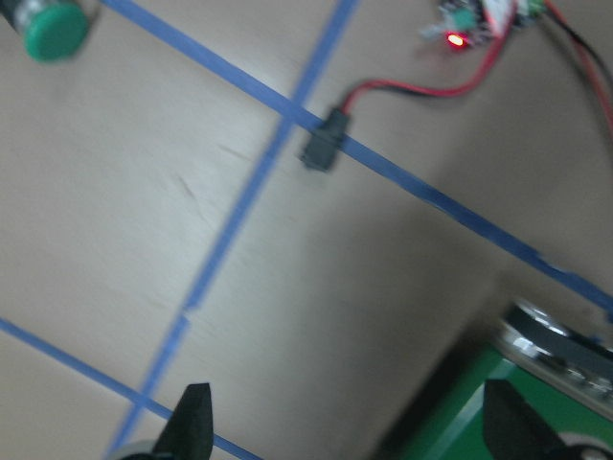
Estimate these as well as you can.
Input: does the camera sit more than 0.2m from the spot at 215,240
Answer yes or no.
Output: yes
